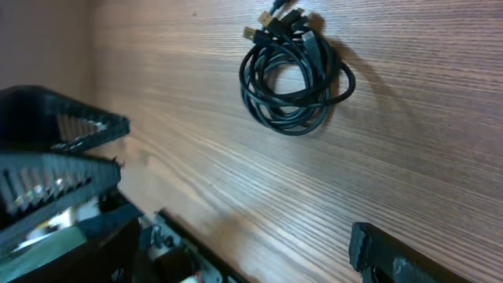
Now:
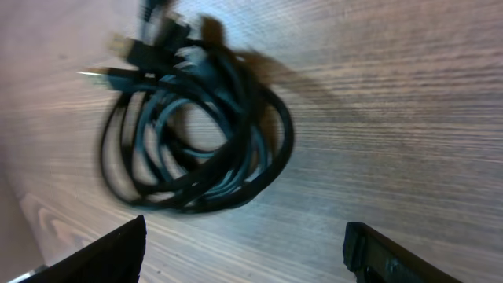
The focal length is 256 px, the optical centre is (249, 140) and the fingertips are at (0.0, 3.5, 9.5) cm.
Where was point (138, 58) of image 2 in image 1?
[273, 28]
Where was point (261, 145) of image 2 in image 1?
[327, 98]
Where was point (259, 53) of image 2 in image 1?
[343, 43]
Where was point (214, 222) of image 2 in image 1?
[273, 148]
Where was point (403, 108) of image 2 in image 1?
[415, 92]
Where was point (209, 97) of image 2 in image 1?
[307, 61]
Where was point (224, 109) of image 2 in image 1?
[313, 70]
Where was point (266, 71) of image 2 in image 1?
[343, 55]
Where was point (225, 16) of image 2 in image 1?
[327, 16]
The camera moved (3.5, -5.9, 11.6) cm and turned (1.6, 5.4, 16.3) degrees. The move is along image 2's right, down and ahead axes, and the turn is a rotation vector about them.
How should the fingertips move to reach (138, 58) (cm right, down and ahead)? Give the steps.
Same point in image 1: (273, 28)
Lens distortion: small
Corrected for the turn = (273, 28) rotated by (-1.6, -5.4, -16.3) degrees = (218, 37)
Parallax in x = 218 - 138 = 80 px
Pixels from centre = 218 - 249 = -31 px
Depth = (focal length * move right - pixels from centre * move ahead) / parallax = (256 * 3.5 - (-31) * 11.6) / 80 = (896 - (-359.6)) / 80 = 1255.6 / 80 = 15.7 cm
Right of the camera = (x - centre x) * depth / focal length = (138 - 249) * 15.7 / 256 = -6.8 cm
Down from the camera = (y - centre y) * depth / focal length = (58 - 140) * 15.7 / 256 = -5.0 cm
Offset = (right, down, depth) - fingertips = (-6.8, -5.0, 15.7) - (0.0, 3.5, 9.5) = (-6.8, -8.5, 6.2) cm
Between the fingers? no
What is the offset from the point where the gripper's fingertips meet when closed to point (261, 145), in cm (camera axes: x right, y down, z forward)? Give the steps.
Same point in image 1: (327, 98)
Lens distortion: small
Corrected for the turn = (327, 98) rotated by (-1.6, -5.4, -16.3) degrees = (288, 90)
Parallax in y = 90 - 145 = -55 px
Pixels from centre = 90 - 140 = -50 px
Depth = (focal length * move down - pixels from centre * move ahead) / parallax = (256 * (-5.9) - (-50) * 11.6) / (-55) = (-1510.4 - (-580)) / (-55) = -930.4 / (-55) = 16.9 cm
Right of the camera = (x - centre x) * depth / focal length = (261 - 249) * 16.9 / 256 = 0.8 cm
Down from the camera = (y - centre y) * depth / focal length = (145 - 140) * 16.9 / 256 = 0.3 cm
Offset = (right, down, depth) - fingertips = (0.8, 0.3, 16.9) - (0.0, 3.5, 9.5) = (0.8, -3.2, 7.4) cm
Between the fingers? no
